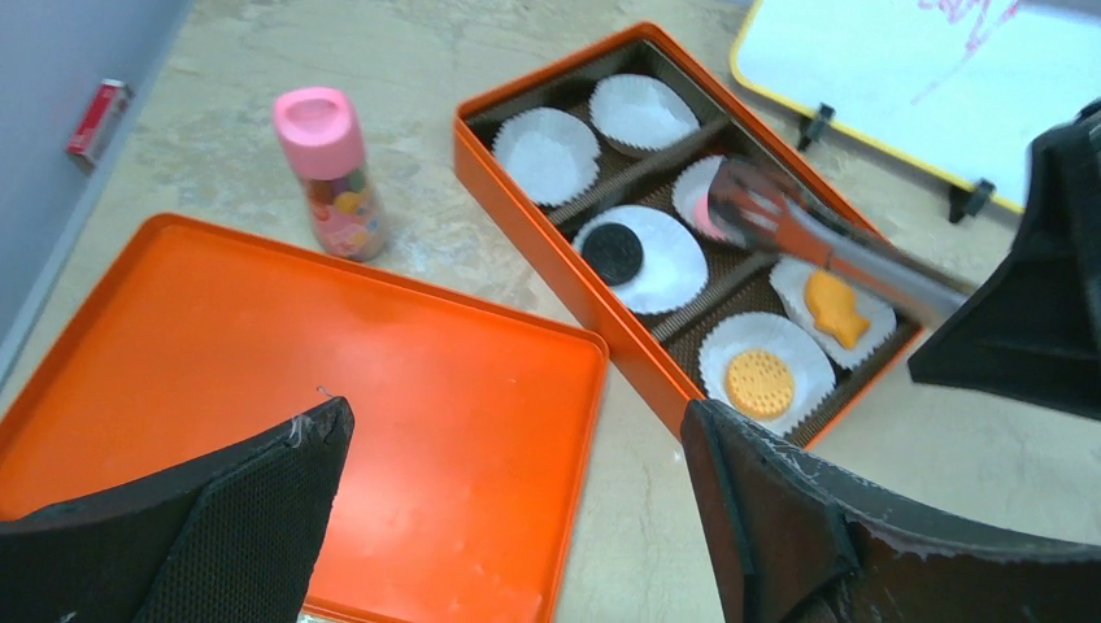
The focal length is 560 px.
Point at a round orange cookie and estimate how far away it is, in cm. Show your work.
Pixel: (760, 382)
Edge pixels: (732, 357), (785, 411)
Size in pixels = √((785 - 732)² + (411 - 357)²) = 76 px
Real size ≈ 4.9 cm
Depth = focal length · real size / size in pixels = 560 · 4.9 / 76 = 36.1 cm
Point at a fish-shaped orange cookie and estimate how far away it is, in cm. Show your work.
Pixel: (835, 306)
Edge pixels: (805, 285), (864, 331)
Size in pixels = √((864 - 805)² + (331 - 285)²) = 75 px
Real size ≈ 5.3 cm
Depth = focal length · real size / size in pixels = 560 · 5.3 / 75 = 39.6 cm
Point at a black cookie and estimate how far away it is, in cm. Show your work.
Pixel: (613, 255)
Edge pixels: (594, 229), (635, 276)
Size in pixels = √((635 - 594)² + (276 - 229)²) = 62 px
Real size ≈ 4.4 cm
Depth = focal length · real size / size in pixels = 560 · 4.4 / 62 = 39.7 cm
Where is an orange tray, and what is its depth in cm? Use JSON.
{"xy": [261, 377], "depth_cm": 34.7}
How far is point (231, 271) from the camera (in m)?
0.372
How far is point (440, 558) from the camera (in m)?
0.318
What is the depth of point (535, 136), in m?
0.442
